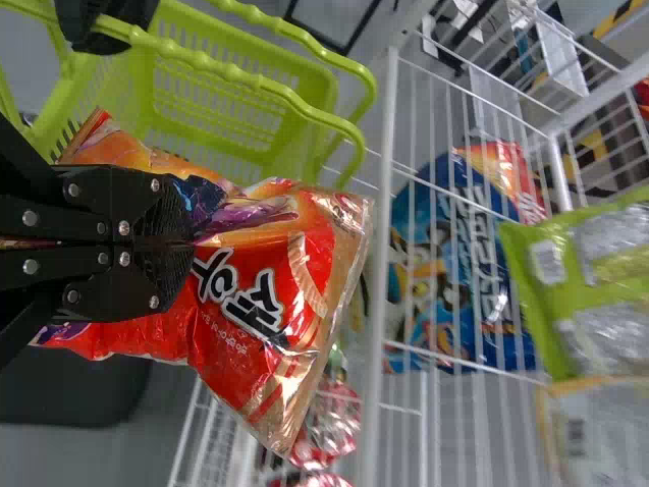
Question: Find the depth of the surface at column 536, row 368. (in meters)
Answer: about 0.395 m

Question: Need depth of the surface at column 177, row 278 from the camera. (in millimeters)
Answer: about 168 mm

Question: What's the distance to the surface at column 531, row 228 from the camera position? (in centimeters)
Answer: about 36.4 cm

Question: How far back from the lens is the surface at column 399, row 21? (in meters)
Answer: about 0.431 m

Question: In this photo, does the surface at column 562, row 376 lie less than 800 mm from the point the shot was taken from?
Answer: yes

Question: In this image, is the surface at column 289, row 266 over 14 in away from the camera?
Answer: no

